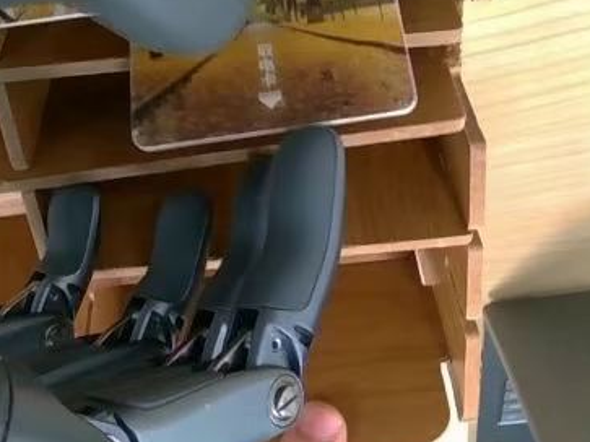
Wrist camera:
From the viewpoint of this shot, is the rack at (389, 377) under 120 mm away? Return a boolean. False
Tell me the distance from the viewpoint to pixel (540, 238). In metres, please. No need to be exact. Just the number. 0.35
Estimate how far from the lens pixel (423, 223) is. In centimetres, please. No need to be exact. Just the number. 19
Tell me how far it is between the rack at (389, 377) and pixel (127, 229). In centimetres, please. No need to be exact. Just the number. 10
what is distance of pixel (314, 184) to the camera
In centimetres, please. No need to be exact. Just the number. 15
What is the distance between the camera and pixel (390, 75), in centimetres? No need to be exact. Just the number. 16
